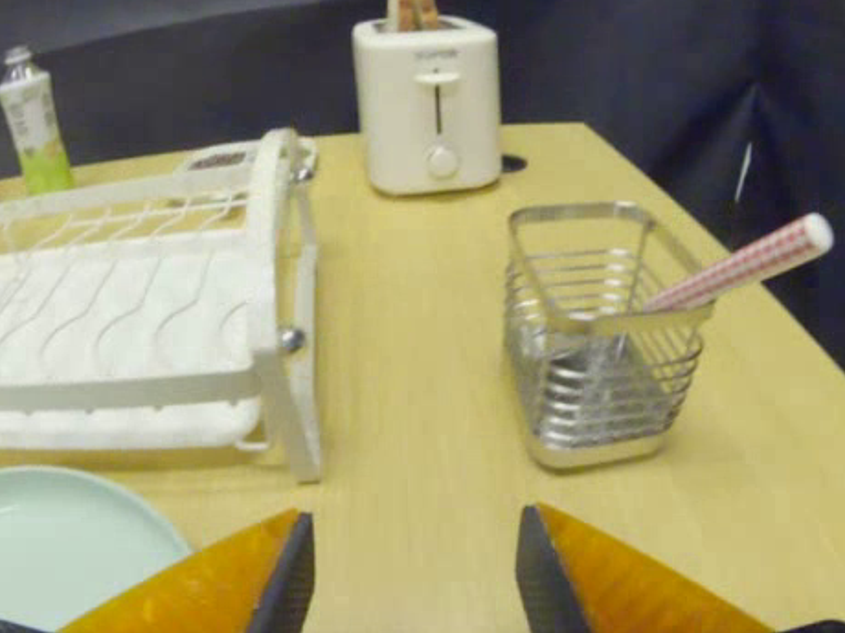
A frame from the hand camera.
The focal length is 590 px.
From where this photo was taken, how far away is the pale green plate at 28,542?
[A] 199 mm
[B] 97 mm
[C] 23 mm
[D] 47 mm
Answer: [A] 199 mm
From where this photo was taken, how far away is the dish rack at 52,322?
[A] 346 mm
[B] 164 mm
Answer: [A] 346 mm
From where this photo was taken, how far away is the small bottle at 28,105?
[A] 495 mm
[B] 268 mm
[C] 913 mm
Answer: [A] 495 mm
From where this photo was taken, how far away is the white toaster at 428,68?
[A] 1931 mm
[B] 3966 mm
[C] 940 mm
[D] 458 mm
Answer: [D] 458 mm
I need the width of the white toaster at 428,68.
[A] 120 mm
[B] 188 mm
Answer: [A] 120 mm
How far apart, point to point, are the white toaster at 428,68 and the small bottle at 28,105?
[A] 196 mm
[B] 929 mm
[C] 90 mm
[D] 427 mm
Answer: [D] 427 mm
